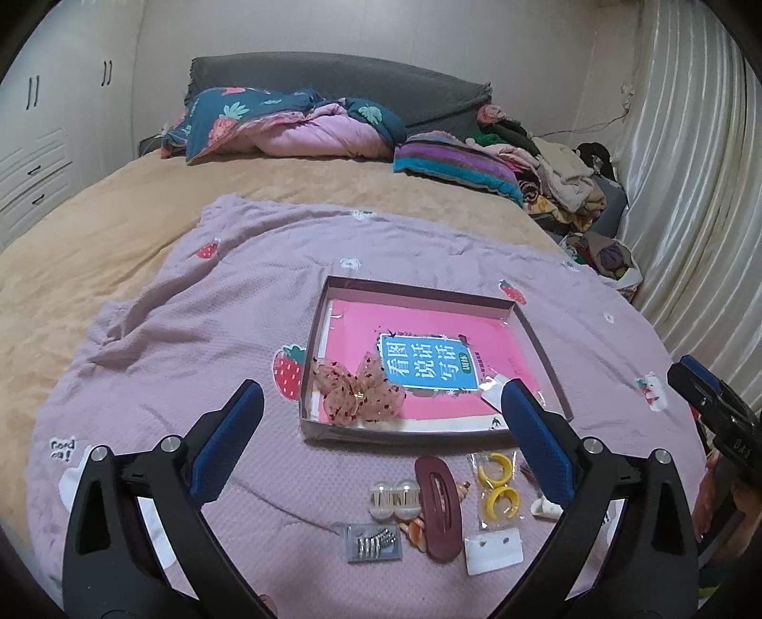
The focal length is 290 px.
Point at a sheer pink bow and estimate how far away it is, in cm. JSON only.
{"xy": [357, 395], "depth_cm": 27.6}
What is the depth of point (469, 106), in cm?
165.5
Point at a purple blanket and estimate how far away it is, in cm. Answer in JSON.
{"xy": [191, 343], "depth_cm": 30.3}
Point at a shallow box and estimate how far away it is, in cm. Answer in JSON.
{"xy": [419, 290], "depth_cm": 43.0}
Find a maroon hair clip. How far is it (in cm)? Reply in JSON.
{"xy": [438, 505], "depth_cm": 20.3}
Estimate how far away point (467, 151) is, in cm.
113.4
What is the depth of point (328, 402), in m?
0.253
